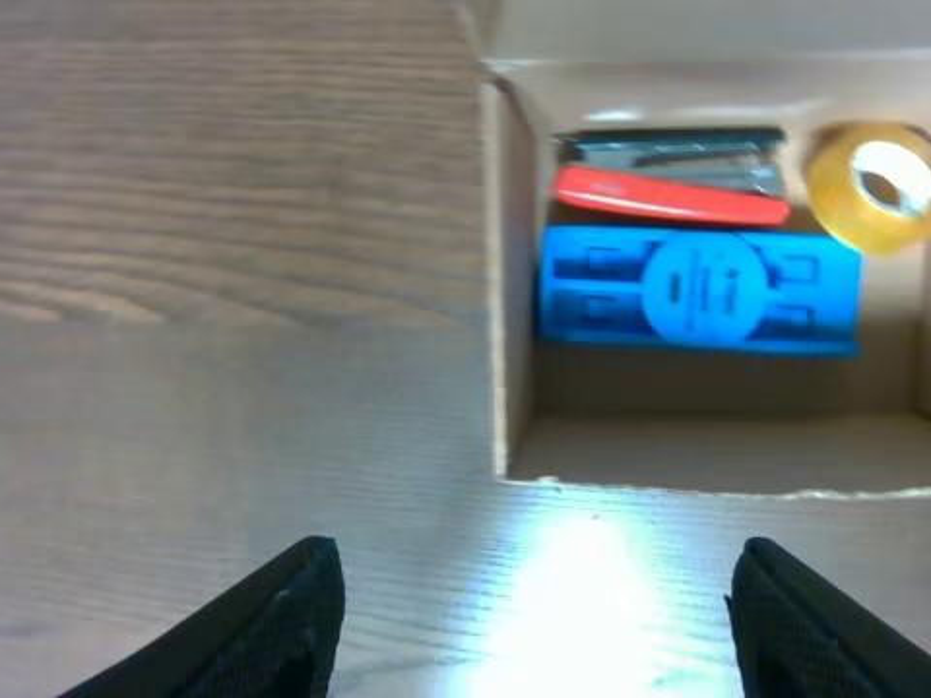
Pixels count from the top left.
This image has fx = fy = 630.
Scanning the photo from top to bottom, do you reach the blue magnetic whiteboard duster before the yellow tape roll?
no
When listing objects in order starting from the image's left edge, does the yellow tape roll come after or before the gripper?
after
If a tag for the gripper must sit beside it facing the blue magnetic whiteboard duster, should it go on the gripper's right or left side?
right
